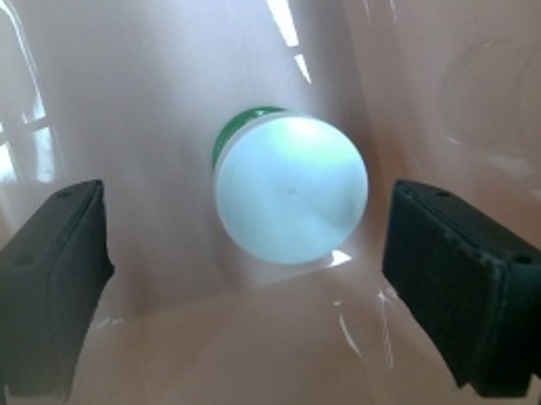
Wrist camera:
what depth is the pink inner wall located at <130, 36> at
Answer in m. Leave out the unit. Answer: 0.163
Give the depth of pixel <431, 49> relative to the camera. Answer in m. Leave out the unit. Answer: 0.179
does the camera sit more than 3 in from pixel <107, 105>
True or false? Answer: True
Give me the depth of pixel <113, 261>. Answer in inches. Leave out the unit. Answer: 7.2
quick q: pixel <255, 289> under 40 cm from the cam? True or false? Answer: True
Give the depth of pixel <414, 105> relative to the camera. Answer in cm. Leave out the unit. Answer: 18.4
